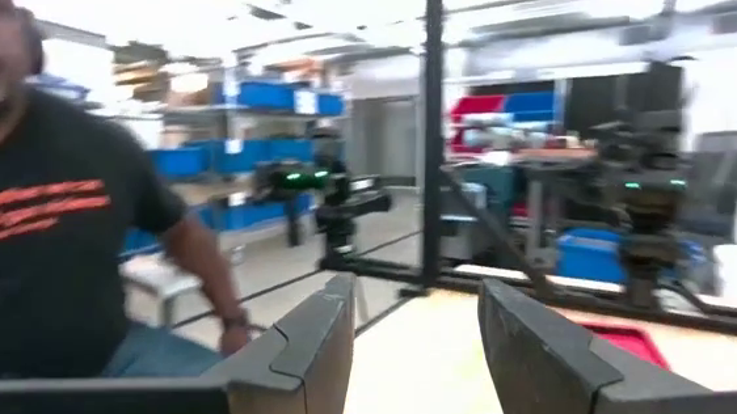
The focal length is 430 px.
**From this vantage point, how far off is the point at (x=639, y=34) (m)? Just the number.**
3.59

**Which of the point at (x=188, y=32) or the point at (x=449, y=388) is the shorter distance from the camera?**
point at (x=449, y=388)

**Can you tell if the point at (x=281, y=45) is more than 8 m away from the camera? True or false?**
False.

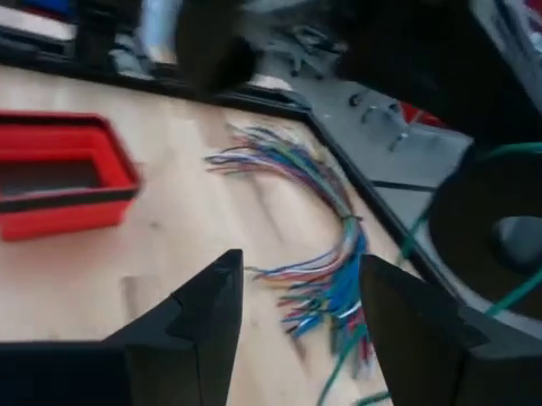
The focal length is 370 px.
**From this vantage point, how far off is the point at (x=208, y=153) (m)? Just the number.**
0.48

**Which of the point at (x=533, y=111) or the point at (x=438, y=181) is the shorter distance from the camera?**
point at (x=533, y=111)

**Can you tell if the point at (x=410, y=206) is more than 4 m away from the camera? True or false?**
False.

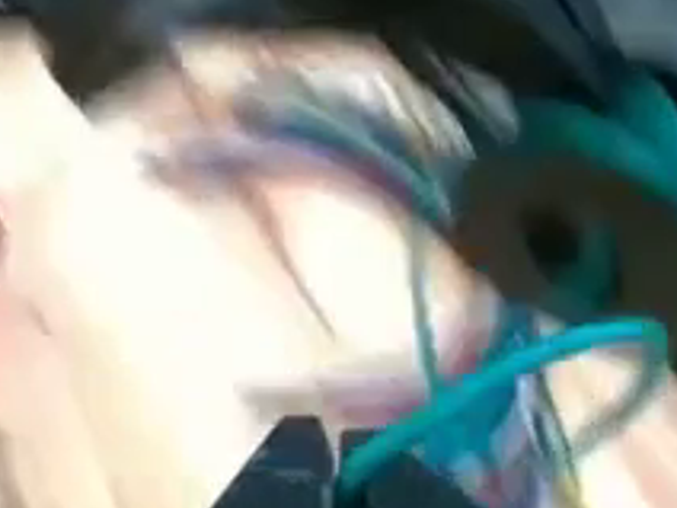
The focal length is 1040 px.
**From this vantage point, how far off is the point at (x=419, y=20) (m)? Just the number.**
0.25

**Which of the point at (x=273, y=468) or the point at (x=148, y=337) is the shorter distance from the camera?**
point at (x=273, y=468)

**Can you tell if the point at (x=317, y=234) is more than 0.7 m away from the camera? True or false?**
False.

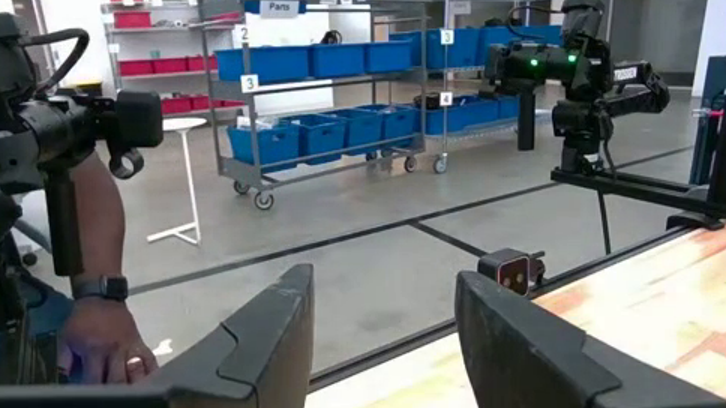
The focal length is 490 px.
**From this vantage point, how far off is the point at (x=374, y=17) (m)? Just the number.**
3.58

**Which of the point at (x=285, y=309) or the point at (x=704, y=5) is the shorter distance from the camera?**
point at (x=285, y=309)

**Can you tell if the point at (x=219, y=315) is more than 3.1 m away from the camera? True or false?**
False.

